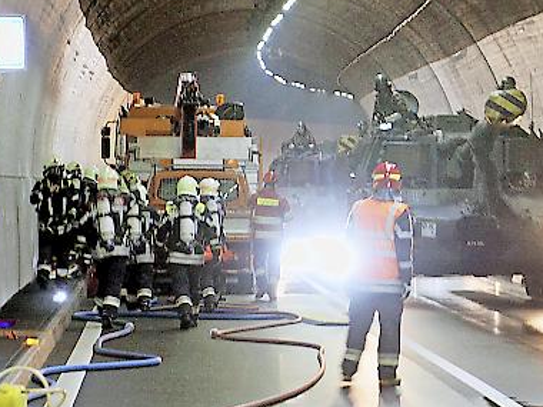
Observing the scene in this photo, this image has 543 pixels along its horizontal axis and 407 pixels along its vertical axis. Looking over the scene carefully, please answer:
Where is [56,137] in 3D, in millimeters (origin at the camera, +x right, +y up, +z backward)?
(-3962, 1214, -23443)

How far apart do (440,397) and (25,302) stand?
837 centimetres

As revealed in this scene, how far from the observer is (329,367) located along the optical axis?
11968 mm

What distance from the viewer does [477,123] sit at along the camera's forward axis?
63.9 ft

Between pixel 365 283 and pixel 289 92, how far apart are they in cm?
3273

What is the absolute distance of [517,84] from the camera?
81.5 feet

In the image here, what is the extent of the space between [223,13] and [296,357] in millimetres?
19778

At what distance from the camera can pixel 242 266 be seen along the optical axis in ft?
61.6

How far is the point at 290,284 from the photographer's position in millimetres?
21668

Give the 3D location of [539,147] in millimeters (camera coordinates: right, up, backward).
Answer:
(4025, 837, -18755)

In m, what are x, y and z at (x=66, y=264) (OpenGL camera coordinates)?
(-2.88, -0.86, -17.86)

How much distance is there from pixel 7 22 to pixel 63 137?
11.0m

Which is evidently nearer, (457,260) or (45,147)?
(457,260)

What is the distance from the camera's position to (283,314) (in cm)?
1592

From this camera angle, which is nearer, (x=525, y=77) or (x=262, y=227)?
(x=262, y=227)

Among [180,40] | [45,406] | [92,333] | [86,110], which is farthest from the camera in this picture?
[180,40]

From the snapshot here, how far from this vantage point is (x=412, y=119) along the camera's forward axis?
21424 millimetres

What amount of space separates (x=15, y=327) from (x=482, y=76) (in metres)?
15.6

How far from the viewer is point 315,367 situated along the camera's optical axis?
11.9 meters

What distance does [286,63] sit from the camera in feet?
135

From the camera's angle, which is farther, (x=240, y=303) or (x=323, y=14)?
(x=323, y=14)

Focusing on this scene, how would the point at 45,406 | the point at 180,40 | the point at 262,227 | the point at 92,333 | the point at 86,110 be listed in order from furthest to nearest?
the point at 180,40 > the point at 86,110 > the point at 262,227 > the point at 92,333 > the point at 45,406

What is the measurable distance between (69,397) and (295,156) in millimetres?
18128
